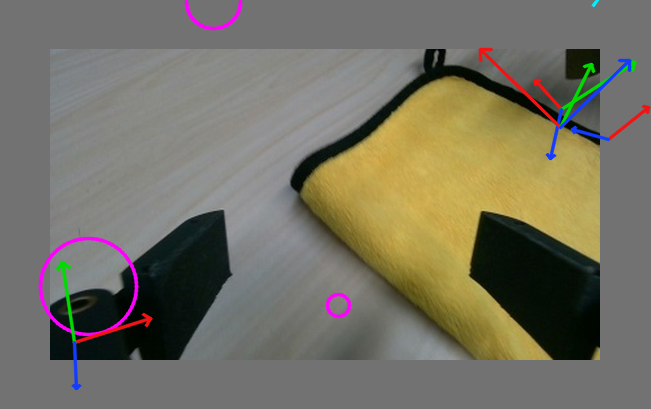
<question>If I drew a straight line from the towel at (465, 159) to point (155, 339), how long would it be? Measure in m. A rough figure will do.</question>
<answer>0.20</answer>
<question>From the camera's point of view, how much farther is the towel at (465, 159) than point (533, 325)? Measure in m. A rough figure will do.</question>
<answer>0.12</answer>
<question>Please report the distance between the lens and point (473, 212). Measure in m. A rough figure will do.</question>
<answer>0.17</answer>
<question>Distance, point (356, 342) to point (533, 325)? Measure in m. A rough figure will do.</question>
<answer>0.08</answer>
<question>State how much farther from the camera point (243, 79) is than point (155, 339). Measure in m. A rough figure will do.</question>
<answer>0.18</answer>
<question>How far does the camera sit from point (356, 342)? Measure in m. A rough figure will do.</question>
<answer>0.13</answer>
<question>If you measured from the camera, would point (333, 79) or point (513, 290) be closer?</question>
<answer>point (513, 290)</answer>
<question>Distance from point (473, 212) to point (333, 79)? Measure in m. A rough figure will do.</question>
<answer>0.16</answer>
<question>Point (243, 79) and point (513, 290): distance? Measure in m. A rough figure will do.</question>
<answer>0.24</answer>
